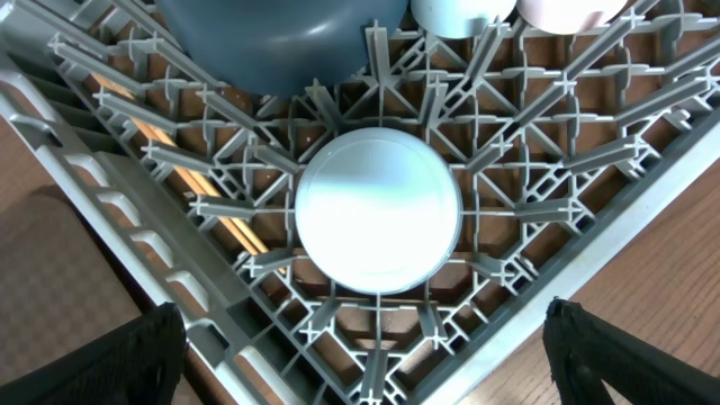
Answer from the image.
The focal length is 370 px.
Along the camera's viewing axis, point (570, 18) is 244 millimetres out.
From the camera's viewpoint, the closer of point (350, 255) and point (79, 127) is point (350, 255).
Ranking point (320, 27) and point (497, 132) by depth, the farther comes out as point (497, 132).
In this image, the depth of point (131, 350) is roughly 74 millimetres.
